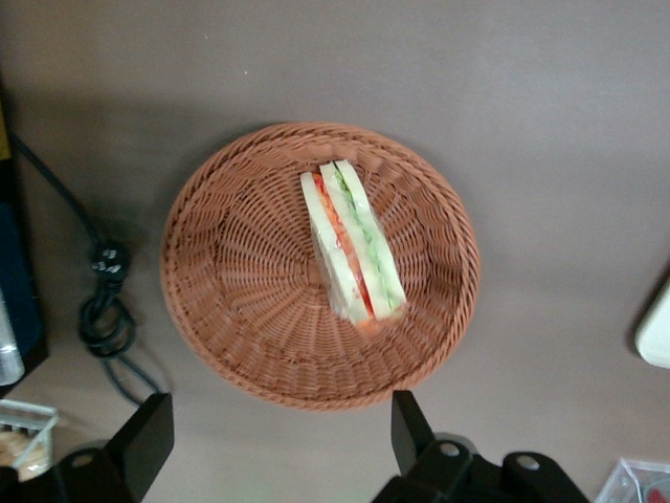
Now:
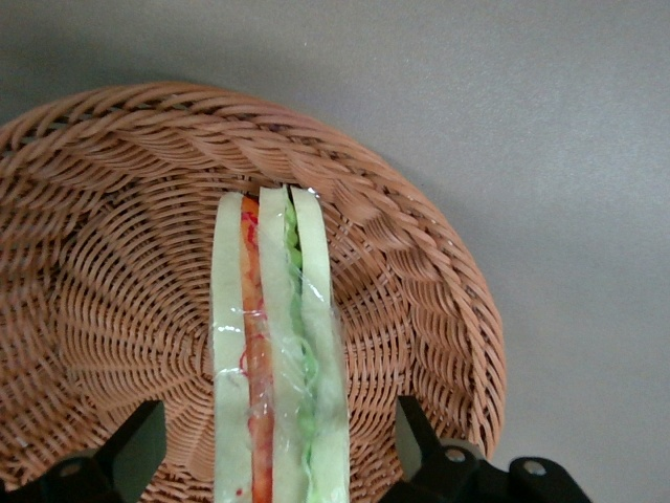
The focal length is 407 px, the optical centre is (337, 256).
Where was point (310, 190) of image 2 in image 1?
[345, 160]
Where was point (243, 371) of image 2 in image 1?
[338, 247]
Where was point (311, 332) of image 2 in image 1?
[365, 223]
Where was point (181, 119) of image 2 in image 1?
[280, 142]
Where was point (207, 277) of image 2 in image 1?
[301, 223]
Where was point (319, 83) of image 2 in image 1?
[334, 104]
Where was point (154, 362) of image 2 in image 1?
[280, 285]
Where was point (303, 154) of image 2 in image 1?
[339, 141]
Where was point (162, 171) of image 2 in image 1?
[265, 173]
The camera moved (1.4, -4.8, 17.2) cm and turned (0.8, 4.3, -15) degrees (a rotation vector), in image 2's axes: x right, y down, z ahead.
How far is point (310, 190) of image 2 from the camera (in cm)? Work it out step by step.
Match in image 1: (345, 160)
Lens distortion: small
Corrected for the turn = (345, 160) rotated by (-0.8, -4.3, 15) degrees = (339, 167)
Disparity in x = 339 − 310 = 29 px
Pixels from centre = 339 − 337 = 2 px
Depth = (focal length × move right − pixels from centre × move ahead) / disparity = (407 × 1.4 − 2 × 17.2) / 29 = (569.8 − 34.4) / 29 = 535.4 / 29 = 18.5 cm
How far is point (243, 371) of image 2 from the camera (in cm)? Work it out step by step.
Match in image 1: (338, 247)
Lens distortion: small
Corrected for the turn = (338, 247) rotated by (-0.8, -4.3, 15) degrees = (309, 249)
Disparity in y = 249 − 371 = -122 px
Pixels from centre = 249 − 256 = -7 px
Depth = (focal length × move down − pixels from centre × move ahead) / disparity = (407 × (-4.8) − (-7) × 17.2) / (-122) = (-1953.6 − (-120.4)) / (-122) = -1833.2 / (-122) = 15.0 cm
